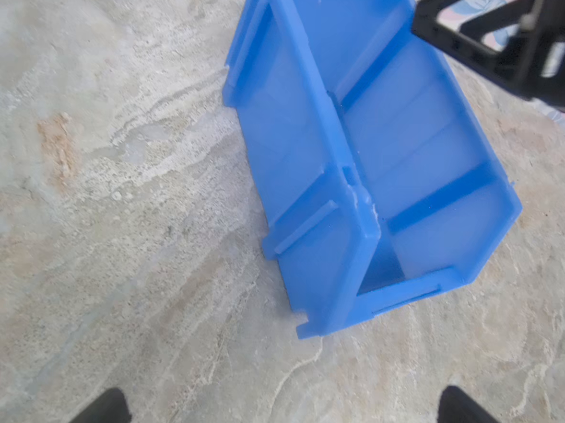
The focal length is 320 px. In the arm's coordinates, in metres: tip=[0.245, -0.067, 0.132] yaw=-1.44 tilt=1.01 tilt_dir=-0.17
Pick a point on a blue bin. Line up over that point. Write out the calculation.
Blue bin: pixel (391, 203)
Spot straight below the gripper: (194, 400)
Error right in the picture ≈ 0.163 m
Error up in the picture ≈ 0.153 m
Picture right, in the arm's axes = (cos(yaw), sin(yaw)) = (cos(-1.44), sin(-1.44)) = (0.130, -0.991)
Picture up, in the arm's axes = (-sin(yaw), cos(yaw)) = (0.991, 0.130)
Move = error right × picture right + error up × picture up = 0.163 × (0.130, -0.991) + 0.153 × (0.991, 0.130) = (0.173, -0.142) m
Goal = tip + move = (0.245, -0.067) + (0.173, -0.142) = (0.418, -0.209) m
Length of the move = √(0.173² + (-0.142)²) = 0.224 m
Lined up to begin with (within 0.02 m)? 0.224 ≥ 0.02, so no
